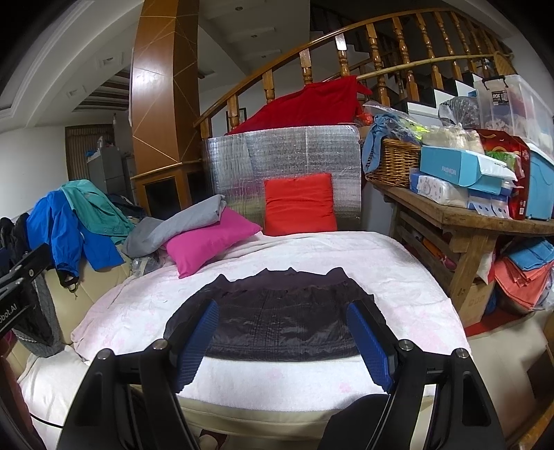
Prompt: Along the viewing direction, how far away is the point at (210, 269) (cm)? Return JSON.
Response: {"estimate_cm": 80.8}

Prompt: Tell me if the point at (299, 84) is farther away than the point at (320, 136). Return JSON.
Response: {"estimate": true}

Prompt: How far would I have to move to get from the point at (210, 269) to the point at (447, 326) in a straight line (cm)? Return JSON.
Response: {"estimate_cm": 84.3}

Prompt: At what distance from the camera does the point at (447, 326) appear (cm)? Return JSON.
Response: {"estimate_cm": 40.9}

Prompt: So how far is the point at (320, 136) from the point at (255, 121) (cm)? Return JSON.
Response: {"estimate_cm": 40.8}

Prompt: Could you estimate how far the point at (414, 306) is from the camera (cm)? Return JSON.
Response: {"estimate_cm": 49.6}

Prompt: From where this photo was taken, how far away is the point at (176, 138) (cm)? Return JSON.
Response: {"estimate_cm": 102.9}

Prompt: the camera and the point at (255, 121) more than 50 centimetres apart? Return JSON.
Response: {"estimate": true}

